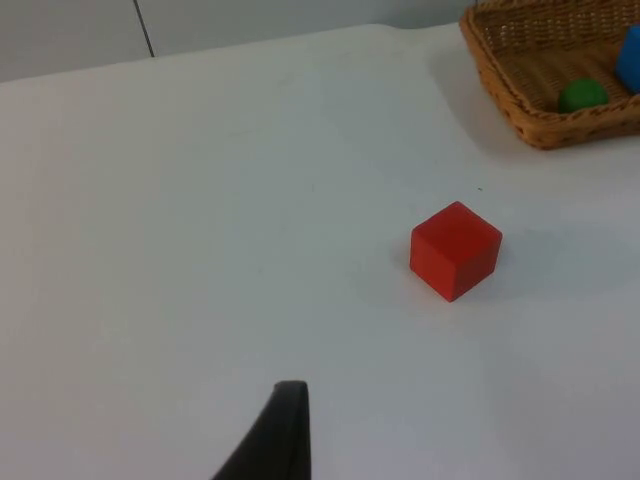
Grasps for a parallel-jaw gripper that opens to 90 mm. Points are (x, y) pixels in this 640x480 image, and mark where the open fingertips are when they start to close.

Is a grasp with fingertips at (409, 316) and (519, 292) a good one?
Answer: No

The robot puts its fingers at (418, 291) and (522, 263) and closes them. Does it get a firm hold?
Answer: Yes

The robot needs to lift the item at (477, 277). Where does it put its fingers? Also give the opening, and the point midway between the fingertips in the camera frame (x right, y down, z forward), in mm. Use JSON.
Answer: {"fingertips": [[400, 266], [504, 249]], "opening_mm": 84, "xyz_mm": [101, 5, 485]}

